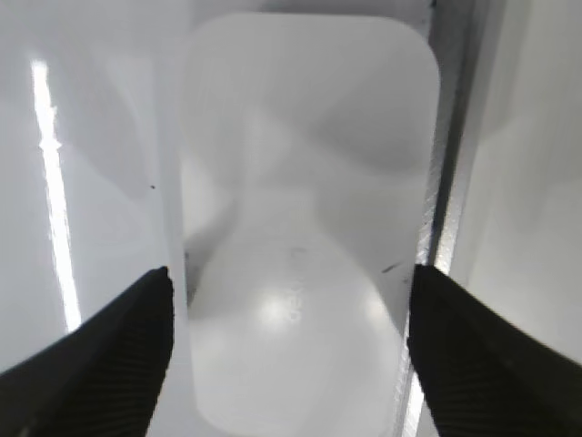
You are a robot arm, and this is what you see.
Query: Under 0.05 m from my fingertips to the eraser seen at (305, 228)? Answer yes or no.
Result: Yes.
